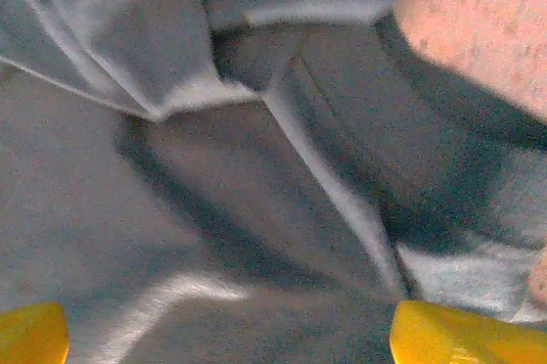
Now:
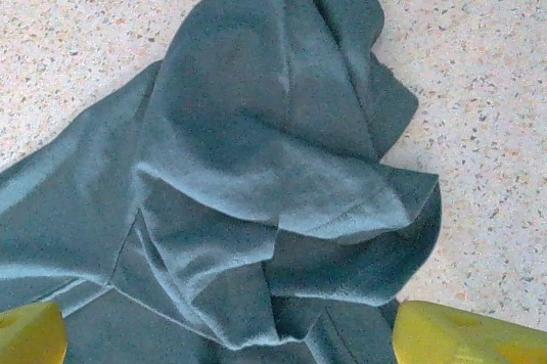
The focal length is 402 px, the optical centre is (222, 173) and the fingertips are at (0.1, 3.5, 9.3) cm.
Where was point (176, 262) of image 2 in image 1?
out of view
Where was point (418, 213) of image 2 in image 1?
out of view
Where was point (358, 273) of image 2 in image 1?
out of view
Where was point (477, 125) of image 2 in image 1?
out of view
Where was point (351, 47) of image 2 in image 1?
out of view
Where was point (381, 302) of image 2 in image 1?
[374, 8]
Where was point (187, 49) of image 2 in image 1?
out of view
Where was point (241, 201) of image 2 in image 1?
out of view
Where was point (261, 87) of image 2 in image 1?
out of view
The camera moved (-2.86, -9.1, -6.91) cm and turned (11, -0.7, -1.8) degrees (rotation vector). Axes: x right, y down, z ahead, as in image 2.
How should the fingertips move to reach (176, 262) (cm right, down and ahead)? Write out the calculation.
Match in image 1: out of view, so can't triangulate
Depth ≈ 21.5 cm
Right of the camera = (x − centre x) × depth ÷ focal length = (176 − 222) × 21.5 ÷ 402 = -2.5 cm
Down from the camera = (y − centre y) × depth ÷ focal length = (262 − 173) × 21.5 ÷ 402 = 4.8 cm
Offset = (right, down, depth) − fingertips = (-2.5, 4.8, 21.5) − (0.1, 3.5, 9.3) = (-2.6, 1.3, 12.2) cm
Would the fingertips close on that exact spot? no
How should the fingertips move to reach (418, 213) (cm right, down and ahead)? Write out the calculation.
Match in image 1: out of view, so can't triangulate
Depth ≈ 20.3 cm
Right of the camera = (x − centre x) × depth ÷ focal length = (418 − 222) × 20.3 ÷ 402 = 9.9 cm
Down from the camera = (y − centre y) × depth ÷ focal length = (213 − 173) × 20.3 ÷ 402 = 2.0 cm
Offset = (right, down, depth) − fingertips = (9.9, 2.0, 20.3) − (0.1, 3.5, 9.3) = (9.8, -1.5, 11.0) cm
Would the fingertips close on that exact spot? no
